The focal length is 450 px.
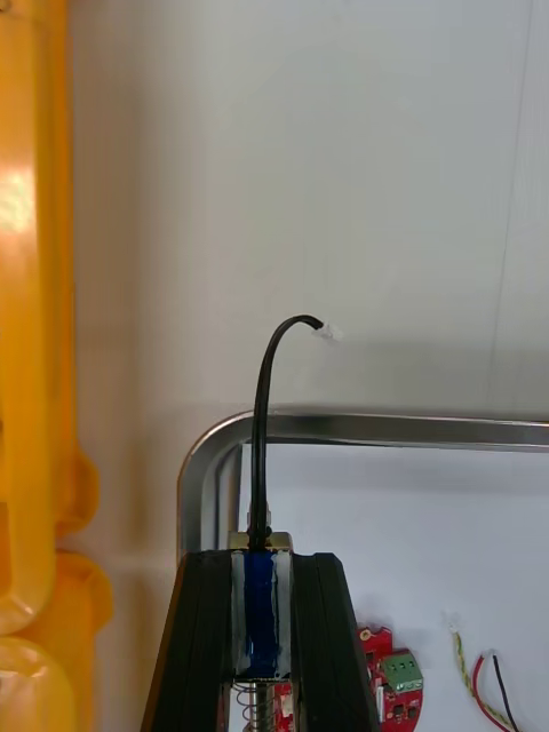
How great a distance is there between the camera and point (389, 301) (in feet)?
0.713

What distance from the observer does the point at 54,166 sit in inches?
5.98

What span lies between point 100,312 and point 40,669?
0.489 feet

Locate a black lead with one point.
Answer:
(262,436)

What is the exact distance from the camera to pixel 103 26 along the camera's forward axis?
20.0 cm

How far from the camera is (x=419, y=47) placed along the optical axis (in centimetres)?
20.2

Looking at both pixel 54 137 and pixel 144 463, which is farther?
pixel 144 463

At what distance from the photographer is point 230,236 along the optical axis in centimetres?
21.3

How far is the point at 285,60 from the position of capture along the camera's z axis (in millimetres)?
202

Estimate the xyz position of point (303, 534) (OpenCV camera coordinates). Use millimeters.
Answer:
(21, 93, 232)

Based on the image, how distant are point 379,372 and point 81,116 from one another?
7.29 inches

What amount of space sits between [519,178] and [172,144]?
164 millimetres

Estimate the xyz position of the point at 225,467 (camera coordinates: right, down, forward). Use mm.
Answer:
(-18, 53, 214)

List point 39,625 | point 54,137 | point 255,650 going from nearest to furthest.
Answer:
point 255,650, point 54,137, point 39,625

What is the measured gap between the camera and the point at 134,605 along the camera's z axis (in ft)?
0.784

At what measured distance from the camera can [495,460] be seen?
22.8cm

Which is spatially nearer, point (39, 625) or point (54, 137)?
point (54, 137)

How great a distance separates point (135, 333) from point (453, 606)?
22.1cm
